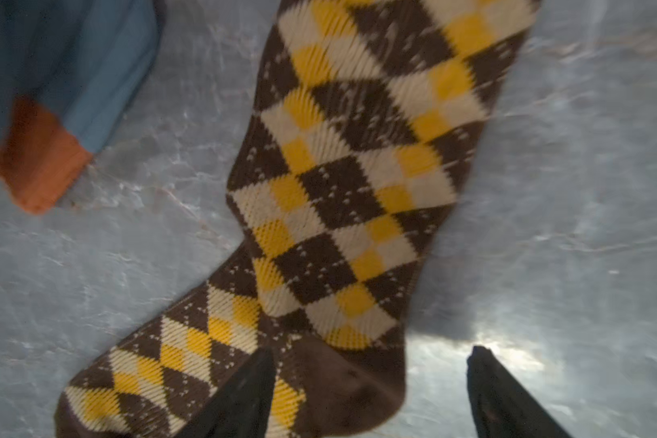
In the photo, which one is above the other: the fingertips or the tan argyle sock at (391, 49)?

The tan argyle sock at (391, 49) appears above the fingertips in the photo.

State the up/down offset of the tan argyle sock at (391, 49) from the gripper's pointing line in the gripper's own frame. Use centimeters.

About 9.2 cm up.

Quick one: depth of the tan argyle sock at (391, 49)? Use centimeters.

8.9 cm or so.

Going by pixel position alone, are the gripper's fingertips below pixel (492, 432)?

No.

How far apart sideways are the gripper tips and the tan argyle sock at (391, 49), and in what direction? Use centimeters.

Something like 0.9 cm right.

